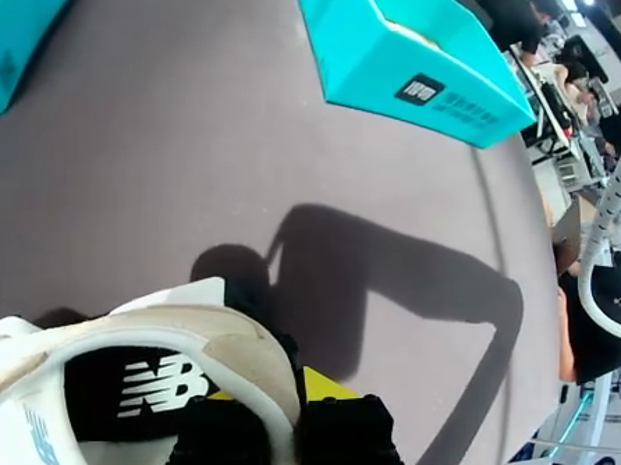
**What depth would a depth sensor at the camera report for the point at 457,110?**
around 37.4 cm

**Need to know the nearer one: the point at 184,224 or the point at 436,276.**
the point at 184,224

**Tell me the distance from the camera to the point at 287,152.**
around 30.8 cm

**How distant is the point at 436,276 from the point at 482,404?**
around 23.9 cm

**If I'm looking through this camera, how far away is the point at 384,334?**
around 30.1 cm

